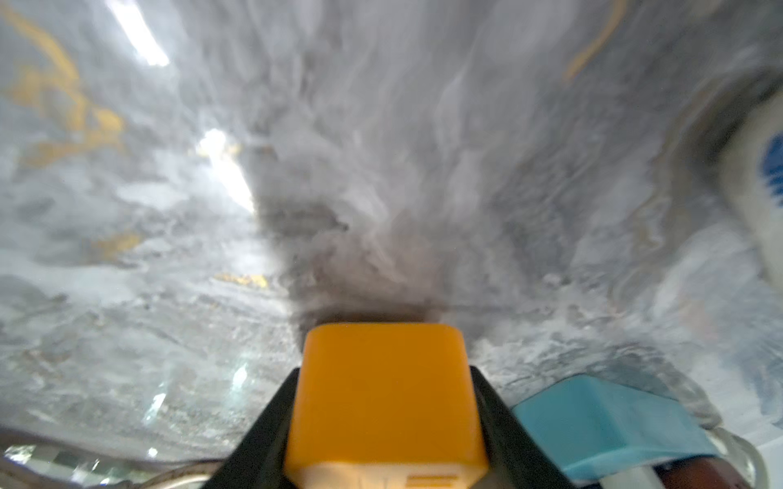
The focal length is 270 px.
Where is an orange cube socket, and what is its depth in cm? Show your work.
Location: (387, 425)
Edge pixels: (294, 406), (476, 406)
Size in the image = 476 - 294 = 182 px
Actual size ≈ 4.5 cm
Distance = focal length × actual size / size in the image = 270 × 4.5 / 182 = 6.7 cm
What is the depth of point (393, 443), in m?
0.062
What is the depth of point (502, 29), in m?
0.046
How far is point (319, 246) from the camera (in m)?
0.068
